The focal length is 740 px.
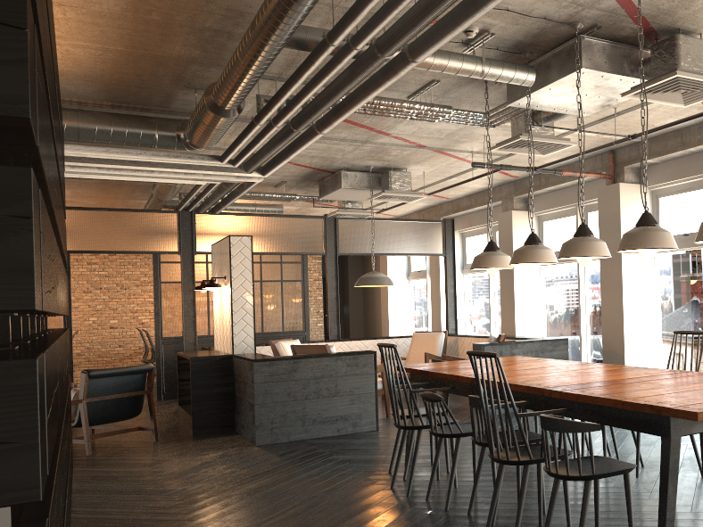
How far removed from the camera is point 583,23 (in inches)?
187

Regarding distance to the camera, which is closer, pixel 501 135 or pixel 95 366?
pixel 501 135

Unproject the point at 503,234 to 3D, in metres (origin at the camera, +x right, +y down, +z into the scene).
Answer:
(2.24, -0.47, 11.31)

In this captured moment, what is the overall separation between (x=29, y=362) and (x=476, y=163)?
6.64m

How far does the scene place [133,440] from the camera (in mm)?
8727

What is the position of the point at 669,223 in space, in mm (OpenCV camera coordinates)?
(3663, -513, 8273)

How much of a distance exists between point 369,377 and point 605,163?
12.5 ft

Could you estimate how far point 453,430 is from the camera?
15.8 feet

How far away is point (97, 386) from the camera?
8188 mm

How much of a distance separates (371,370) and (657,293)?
137 inches

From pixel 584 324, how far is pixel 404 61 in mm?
6388

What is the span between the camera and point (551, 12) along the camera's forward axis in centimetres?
460

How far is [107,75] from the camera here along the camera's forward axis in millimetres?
6589

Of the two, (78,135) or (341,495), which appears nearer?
(341,495)

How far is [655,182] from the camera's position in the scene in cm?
826

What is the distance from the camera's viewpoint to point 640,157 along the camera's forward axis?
320 inches

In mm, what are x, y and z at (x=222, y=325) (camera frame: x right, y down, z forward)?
(-1382, 728, 9466)

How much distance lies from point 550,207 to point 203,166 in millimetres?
4729

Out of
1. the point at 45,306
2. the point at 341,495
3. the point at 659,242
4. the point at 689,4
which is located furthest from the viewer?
the point at 341,495

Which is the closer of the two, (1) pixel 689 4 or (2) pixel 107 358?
(1) pixel 689 4

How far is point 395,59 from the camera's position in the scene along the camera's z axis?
4.67 metres

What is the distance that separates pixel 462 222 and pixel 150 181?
5837 millimetres

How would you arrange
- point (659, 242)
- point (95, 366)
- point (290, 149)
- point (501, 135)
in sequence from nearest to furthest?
point (659, 242), point (290, 149), point (501, 135), point (95, 366)
